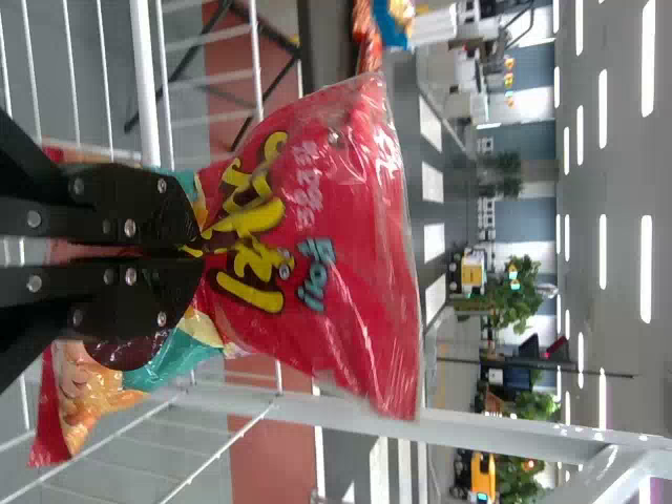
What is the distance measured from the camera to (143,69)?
312 millimetres

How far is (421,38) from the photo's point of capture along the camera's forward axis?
2340 millimetres

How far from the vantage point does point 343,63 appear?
1.140 m
